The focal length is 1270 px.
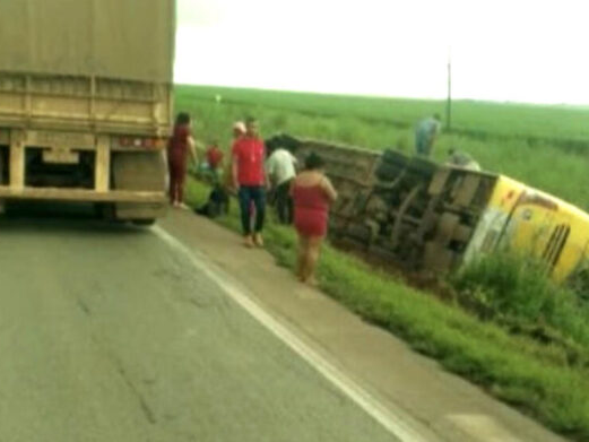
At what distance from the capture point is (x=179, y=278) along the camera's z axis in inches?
526

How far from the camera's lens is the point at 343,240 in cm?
2179

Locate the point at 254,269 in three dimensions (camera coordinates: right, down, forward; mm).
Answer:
(-454, 558, 14630)

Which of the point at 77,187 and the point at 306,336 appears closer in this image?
the point at 306,336

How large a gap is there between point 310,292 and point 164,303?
208cm

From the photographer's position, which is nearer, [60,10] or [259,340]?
[259,340]

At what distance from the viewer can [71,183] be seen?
671 inches

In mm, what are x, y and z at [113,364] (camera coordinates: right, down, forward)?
(-1290, 1024, 9078)

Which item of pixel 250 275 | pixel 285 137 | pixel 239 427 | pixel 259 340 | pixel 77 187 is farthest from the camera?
pixel 285 137

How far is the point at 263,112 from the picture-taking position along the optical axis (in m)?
75.7

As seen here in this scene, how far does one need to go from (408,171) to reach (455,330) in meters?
9.29

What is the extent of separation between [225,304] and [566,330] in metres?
4.67

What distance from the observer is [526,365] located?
9.99 metres

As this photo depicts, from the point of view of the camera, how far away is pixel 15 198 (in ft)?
54.1

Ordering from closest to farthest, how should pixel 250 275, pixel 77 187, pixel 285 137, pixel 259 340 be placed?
pixel 259 340 → pixel 250 275 → pixel 77 187 → pixel 285 137

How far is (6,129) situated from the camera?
1592 centimetres

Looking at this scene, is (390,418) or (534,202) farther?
(534,202)

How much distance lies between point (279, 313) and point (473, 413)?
366 centimetres

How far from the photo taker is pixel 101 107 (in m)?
16.3

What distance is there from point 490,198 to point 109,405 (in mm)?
11059

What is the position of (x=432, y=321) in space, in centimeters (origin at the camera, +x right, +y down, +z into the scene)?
(126, 92, 1167)

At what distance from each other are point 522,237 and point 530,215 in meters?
0.34

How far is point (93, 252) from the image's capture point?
14922 millimetres
